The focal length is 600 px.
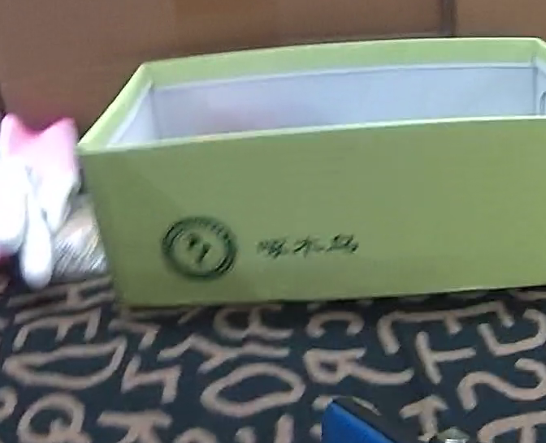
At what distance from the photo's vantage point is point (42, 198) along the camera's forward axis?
33.9 centimetres

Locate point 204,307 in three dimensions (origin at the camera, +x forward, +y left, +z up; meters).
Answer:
(0.296, 0.033, -0.042)

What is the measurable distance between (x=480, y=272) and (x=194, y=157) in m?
0.150

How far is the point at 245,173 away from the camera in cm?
26.7

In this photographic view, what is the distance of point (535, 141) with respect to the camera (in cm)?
25.3

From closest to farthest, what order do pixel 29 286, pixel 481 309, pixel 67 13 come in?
pixel 481 309 → pixel 29 286 → pixel 67 13

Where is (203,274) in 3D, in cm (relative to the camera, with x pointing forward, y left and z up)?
(28.7, 3.3, -2.5)

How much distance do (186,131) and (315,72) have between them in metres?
0.096

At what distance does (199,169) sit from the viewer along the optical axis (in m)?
0.266

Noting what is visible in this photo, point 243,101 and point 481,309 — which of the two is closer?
point 481,309

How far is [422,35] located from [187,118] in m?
0.183

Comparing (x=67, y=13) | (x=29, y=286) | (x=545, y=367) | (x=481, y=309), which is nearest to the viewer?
(x=545, y=367)

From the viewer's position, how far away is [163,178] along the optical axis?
0.876 feet

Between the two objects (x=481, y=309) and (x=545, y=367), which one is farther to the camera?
(x=481, y=309)

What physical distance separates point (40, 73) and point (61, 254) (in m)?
0.156

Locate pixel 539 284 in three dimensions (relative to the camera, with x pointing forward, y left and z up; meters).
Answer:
(0.291, -0.140, -0.030)

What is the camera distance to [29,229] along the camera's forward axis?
298 mm

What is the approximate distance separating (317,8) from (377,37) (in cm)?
4.8

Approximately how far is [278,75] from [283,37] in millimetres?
39

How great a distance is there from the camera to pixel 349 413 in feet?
0.379

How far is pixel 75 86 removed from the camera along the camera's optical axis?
16.15 inches

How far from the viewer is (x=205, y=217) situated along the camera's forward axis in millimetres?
276

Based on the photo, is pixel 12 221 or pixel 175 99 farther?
pixel 175 99
